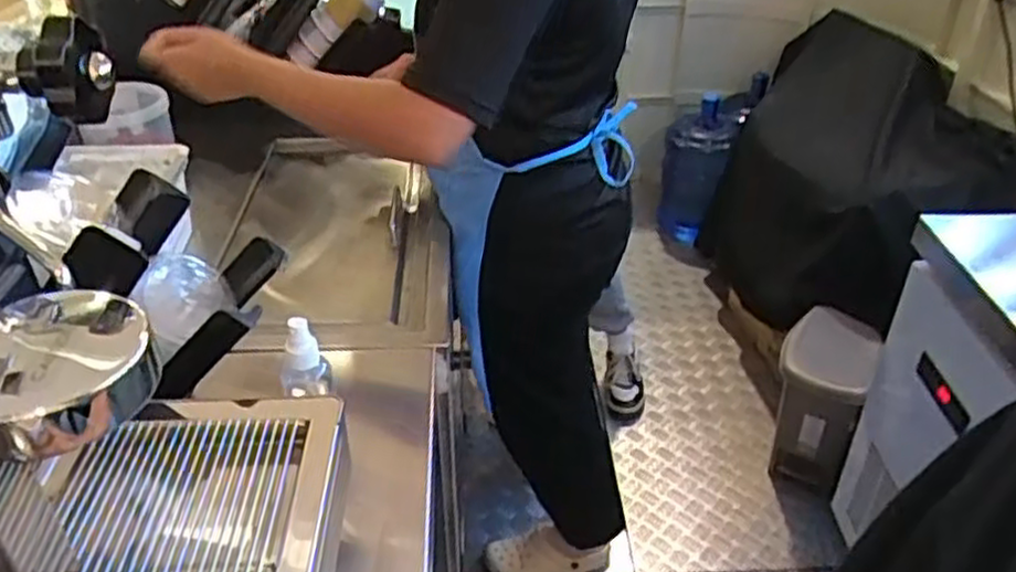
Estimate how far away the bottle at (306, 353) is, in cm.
65.6
